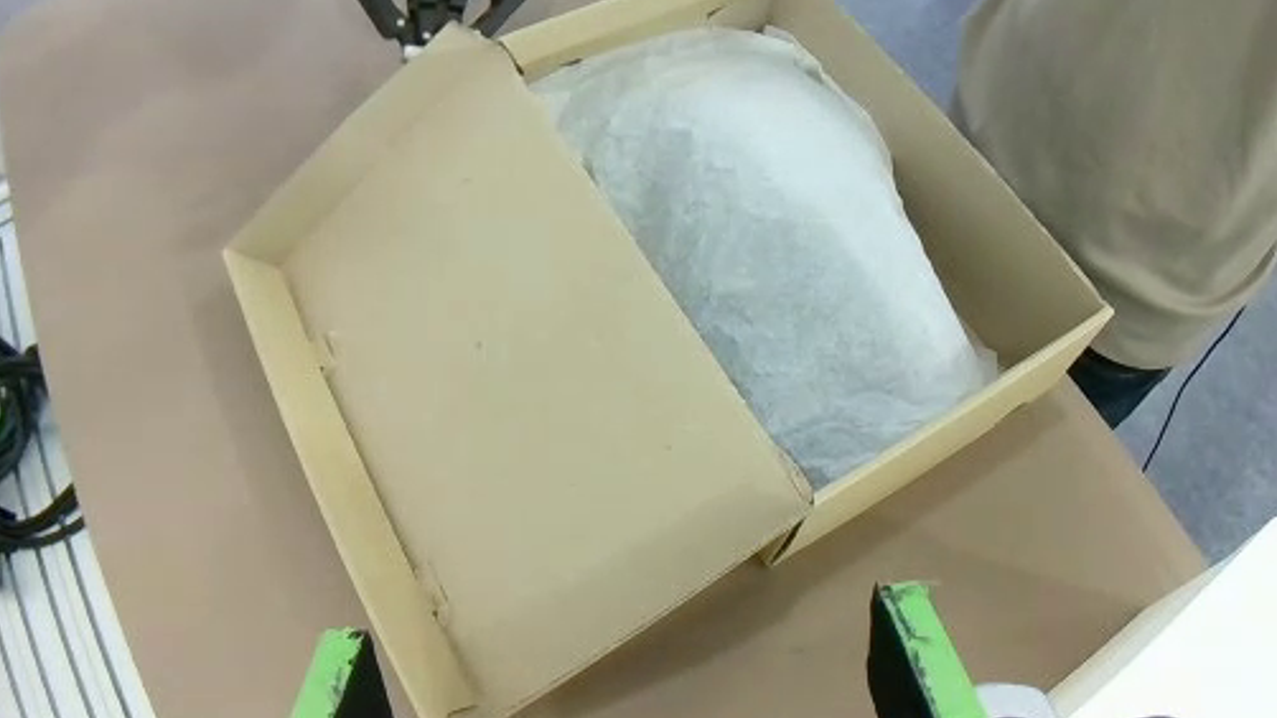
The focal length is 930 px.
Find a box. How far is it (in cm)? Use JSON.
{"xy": [538, 464], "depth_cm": 44.9}
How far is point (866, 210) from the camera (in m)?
0.493
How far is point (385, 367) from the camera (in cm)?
51.9
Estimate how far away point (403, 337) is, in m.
0.511
